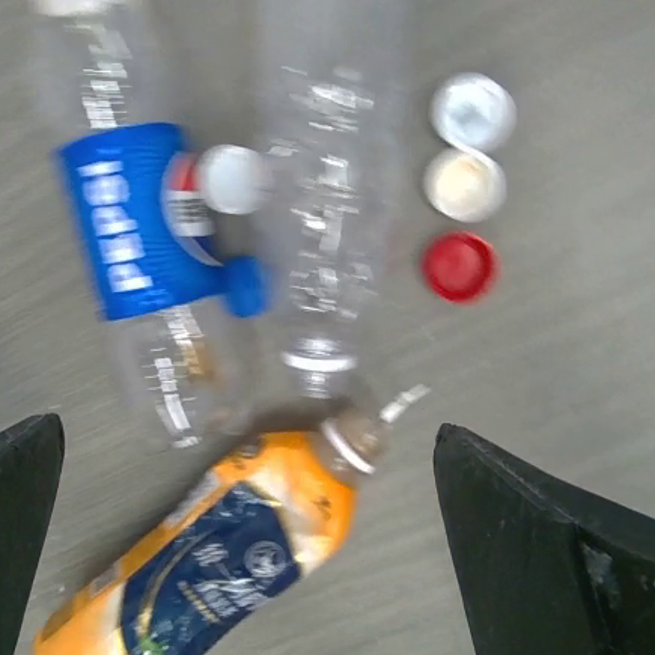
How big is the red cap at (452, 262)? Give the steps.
Real span ≈ 3.4 cm
Edges: (427, 250), (491, 282)
Apparent span = √((491 − 427)² + (282 − 250)²) = 72 px
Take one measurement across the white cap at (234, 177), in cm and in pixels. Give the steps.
Real span ≈ 3.1 cm
Edges: (234, 146), (234, 214)
Apparent span = 214 − 146 = 68 px
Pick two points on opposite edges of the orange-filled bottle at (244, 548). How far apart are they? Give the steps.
Real span ≈ 6.4 cm
Edges: (195, 487), (280, 593)
Apparent span = √((280 − 195)² + (593 − 487)²) = 136 px
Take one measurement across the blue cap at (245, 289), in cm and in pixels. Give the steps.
Real span ≈ 2.9 cm
Edges: (243, 256), (247, 316)
Apparent span = √((247 − 243)² + (316 − 256)²) = 60 px
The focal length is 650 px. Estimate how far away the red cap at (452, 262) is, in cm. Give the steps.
Depth = focal length × real span / apparent span = 650 × 3.4 / 72 = 30.7 cm
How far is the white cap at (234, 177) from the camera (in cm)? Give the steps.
Depth = focal length × real span / apparent span = 650 × 3.1 / 68 = 29.6 cm
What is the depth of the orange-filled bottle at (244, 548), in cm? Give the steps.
Depth = focal length × real span / apparent span = 650 × 6.4 / 136 = 30.6 cm
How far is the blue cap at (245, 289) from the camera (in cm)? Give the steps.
Depth = focal length × real span / apparent span = 650 × 2.9 / 60 = 31.4 cm
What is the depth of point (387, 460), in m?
0.337
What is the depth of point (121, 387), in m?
0.352
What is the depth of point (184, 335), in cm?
30.6
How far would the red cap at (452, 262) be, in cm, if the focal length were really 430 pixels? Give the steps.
Depth = focal length × real span / apparent span = 430 × 3.4 / 72 = 20.3 cm
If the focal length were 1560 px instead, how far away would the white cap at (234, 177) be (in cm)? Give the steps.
Depth = focal length × real span / apparent span = 1560 × 3.1 / 68 = 71.1 cm
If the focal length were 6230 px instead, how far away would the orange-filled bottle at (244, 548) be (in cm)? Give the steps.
Depth = focal length × real span / apparent span = 6230 × 6.4 / 136 = 293.2 cm
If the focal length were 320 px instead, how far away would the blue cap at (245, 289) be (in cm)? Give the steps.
Depth = focal length × real span / apparent span = 320 × 2.9 / 60 = 15.5 cm
